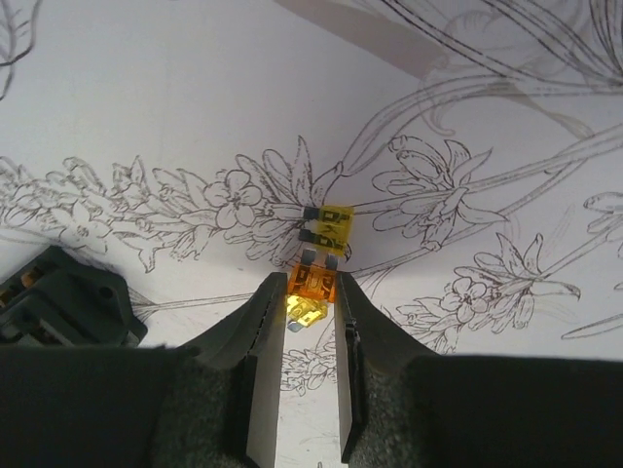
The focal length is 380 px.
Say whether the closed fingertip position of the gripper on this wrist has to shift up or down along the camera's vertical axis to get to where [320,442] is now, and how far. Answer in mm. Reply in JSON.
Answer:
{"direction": "down", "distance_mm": 89}

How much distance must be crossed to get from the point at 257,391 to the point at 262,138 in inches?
3.43

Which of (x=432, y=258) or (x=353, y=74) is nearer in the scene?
(x=353, y=74)

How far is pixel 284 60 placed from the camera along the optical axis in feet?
0.39

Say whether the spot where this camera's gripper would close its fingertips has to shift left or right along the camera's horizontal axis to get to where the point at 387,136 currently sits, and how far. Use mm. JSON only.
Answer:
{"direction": "right", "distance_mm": 31}

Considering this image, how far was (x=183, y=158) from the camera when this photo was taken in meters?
0.13

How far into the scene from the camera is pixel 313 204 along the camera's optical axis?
0.14 meters

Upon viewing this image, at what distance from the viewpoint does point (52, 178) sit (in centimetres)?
13.8

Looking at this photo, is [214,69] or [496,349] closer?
[214,69]

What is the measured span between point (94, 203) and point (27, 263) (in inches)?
1.69

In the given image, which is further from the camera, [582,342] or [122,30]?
[582,342]

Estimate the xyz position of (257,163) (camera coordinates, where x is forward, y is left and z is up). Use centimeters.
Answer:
(13.4, 2.0, 2.6)

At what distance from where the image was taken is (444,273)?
15.2cm

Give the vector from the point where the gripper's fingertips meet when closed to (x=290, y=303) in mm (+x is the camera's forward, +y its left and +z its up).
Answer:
(2, 4, -9)

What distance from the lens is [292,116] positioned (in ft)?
0.42

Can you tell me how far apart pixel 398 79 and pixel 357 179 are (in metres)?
0.04

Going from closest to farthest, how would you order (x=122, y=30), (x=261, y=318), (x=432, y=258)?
(x=261, y=318)
(x=122, y=30)
(x=432, y=258)

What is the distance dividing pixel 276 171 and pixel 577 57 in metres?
0.10

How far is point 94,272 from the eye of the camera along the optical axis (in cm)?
15.1

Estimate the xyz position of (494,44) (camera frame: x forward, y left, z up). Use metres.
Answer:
(0.117, -0.056, 0.059)

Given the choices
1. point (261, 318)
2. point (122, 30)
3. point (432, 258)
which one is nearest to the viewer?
point (261, 318)

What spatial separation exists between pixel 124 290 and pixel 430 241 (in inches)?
4.89

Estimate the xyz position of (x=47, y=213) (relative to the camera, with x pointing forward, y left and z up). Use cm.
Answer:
(14.4, 10.1, 0.9)

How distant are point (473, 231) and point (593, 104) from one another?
0.06 meters

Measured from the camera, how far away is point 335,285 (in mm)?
141

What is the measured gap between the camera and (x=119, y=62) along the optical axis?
121 mm

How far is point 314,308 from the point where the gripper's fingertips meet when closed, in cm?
1.3
